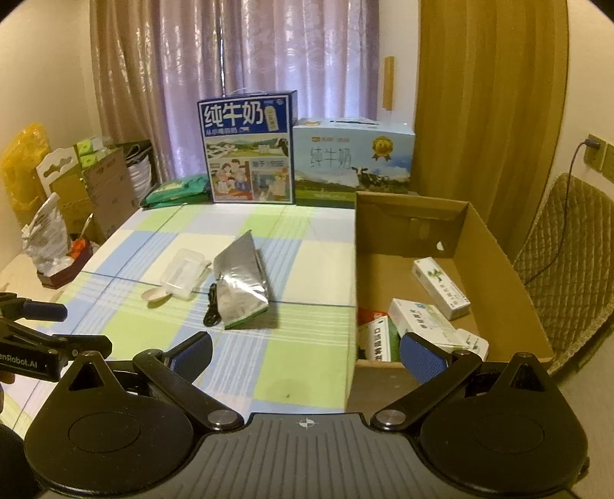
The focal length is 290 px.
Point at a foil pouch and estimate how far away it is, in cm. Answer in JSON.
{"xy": [242, 284], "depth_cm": 43.1}
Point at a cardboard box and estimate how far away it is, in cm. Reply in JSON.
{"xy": [495, 269], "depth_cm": 35.4}
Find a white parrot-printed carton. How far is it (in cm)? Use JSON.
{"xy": [440, 288], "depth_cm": 43.3}
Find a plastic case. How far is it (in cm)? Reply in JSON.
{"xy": [184, 273], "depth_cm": 50.4}
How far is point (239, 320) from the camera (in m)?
0.415
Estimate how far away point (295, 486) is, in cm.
3.9
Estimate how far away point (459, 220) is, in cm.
47.5
